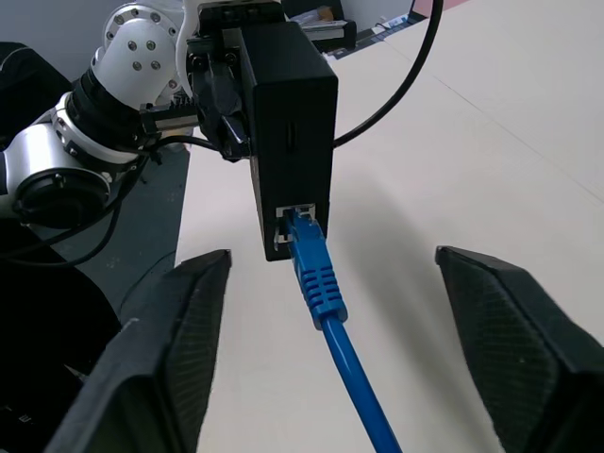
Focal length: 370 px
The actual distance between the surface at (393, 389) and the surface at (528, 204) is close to 19.2 cm.
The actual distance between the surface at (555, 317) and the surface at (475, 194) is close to 29.9 cm.
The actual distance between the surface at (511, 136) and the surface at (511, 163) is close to 4.4 cm.
